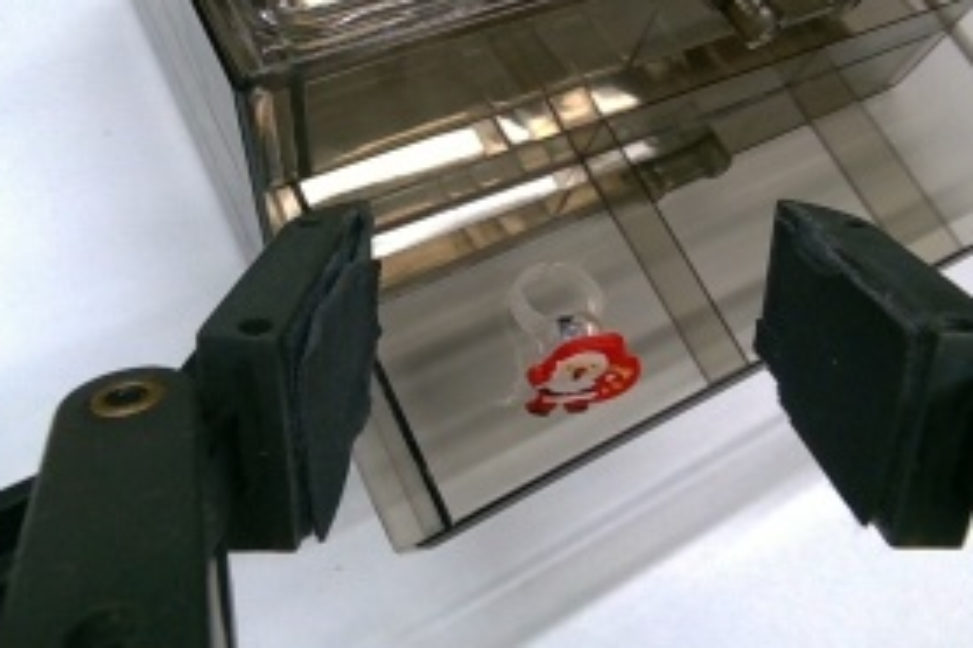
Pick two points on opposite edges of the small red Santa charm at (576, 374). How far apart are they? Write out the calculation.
Actual size ≈ 2.1 cm
Edges: (535, 393), (628, 352)
Apparent size = √((628 - 535)² + (393 - 352)²) = 102 px
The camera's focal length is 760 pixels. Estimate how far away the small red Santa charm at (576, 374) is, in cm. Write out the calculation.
Depth = focal length · actual size / apparent size = 760 · 2.1 / 102 = 15.6 cm
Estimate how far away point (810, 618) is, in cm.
18.8
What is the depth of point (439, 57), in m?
0.124
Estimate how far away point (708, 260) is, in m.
0.228
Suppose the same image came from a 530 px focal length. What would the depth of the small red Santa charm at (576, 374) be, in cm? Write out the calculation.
Depth = focal length · actual size / apparent size = 530 · 2.1 / 102 = 10.9 cm
